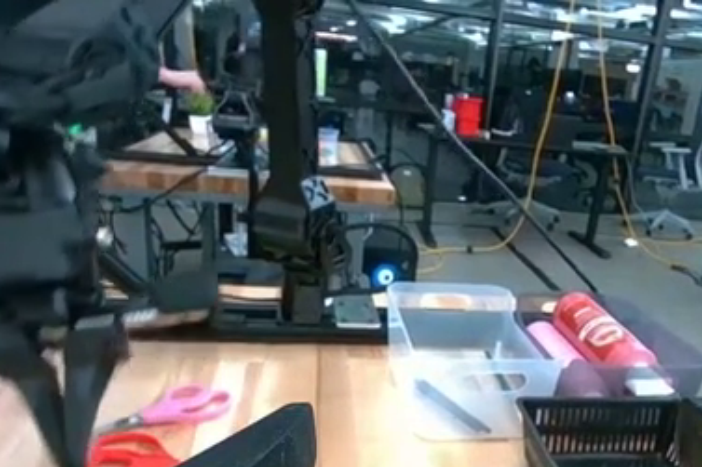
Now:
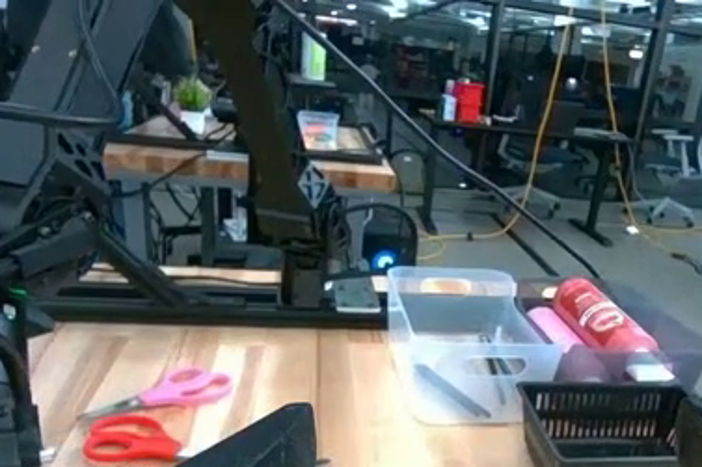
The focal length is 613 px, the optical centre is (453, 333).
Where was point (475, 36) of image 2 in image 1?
[474, 51]
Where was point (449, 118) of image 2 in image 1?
[448, 132]
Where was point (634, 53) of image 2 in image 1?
[631, 67]
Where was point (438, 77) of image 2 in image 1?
[437, 91]
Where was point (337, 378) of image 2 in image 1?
[337, 394]
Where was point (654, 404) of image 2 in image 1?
[654, 419]
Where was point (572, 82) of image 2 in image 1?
[570, 96]
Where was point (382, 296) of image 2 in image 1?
[382, 312]
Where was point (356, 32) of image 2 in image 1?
[356, 48]
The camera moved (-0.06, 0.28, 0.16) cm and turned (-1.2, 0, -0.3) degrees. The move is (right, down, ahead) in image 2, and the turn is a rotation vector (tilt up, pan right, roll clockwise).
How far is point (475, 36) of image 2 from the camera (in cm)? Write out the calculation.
Match in image 1: (474, 51)
Lens distortion: small
Corrected for the turn = (474, 51) rotated by (1.2, 0, 0.3) degrees = (476, 35)
Parallax in x = 476 - 475 = 1 px, too small to triangulate
Estimated depth ~ 410.8 cm
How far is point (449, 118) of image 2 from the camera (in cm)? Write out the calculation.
Match in image 1: (448, 132)
Lens distortion: small
Corrected for the turn = (448, 132) rotated by (1.2, 0, 0.3) degrees = (449, 118)
Parallax in x = 449 - 449 = 0 px, too small to triangulate
Estimated depth ~ 415.2 cm
